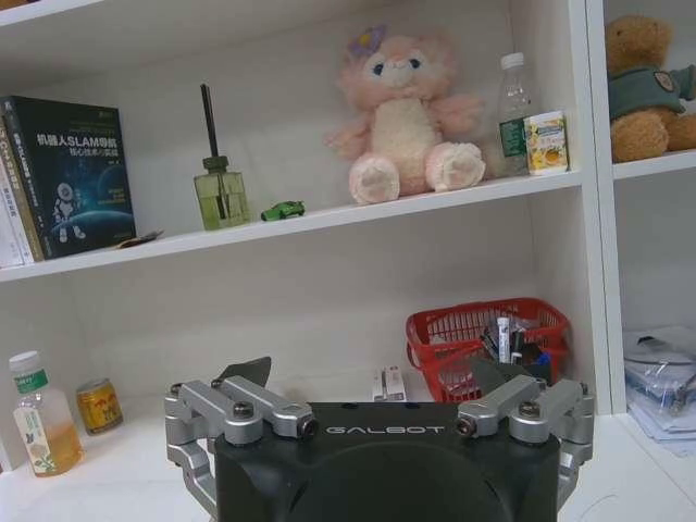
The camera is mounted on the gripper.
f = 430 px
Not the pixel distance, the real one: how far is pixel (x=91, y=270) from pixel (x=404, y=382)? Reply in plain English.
It's about 686mm.
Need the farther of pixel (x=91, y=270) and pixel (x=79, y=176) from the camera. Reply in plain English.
That would be pixel (x=91, y=270).
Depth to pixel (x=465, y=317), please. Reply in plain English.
Looks like 818mm.
